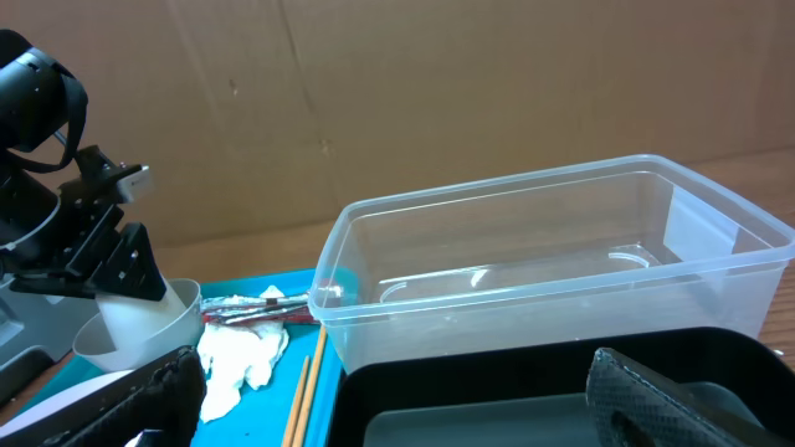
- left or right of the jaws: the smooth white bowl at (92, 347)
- left
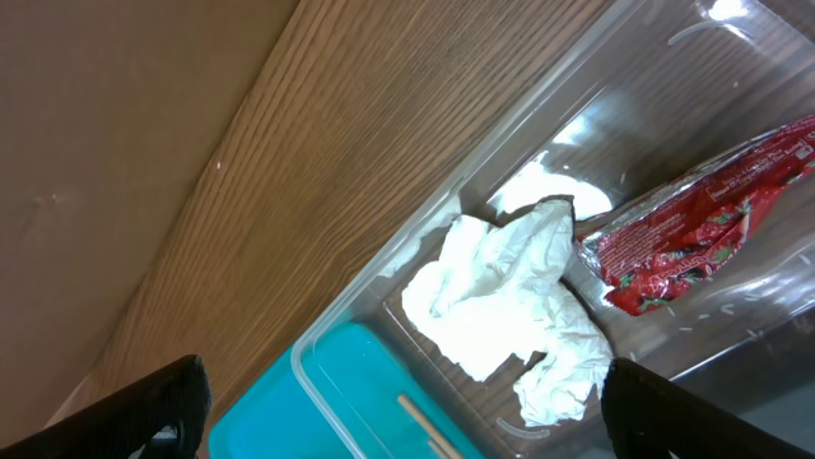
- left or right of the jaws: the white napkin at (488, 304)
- right
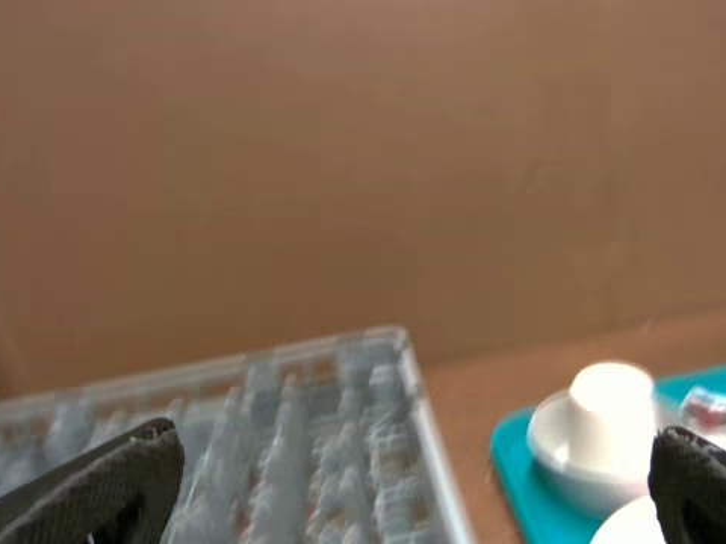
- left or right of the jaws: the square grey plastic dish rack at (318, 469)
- left
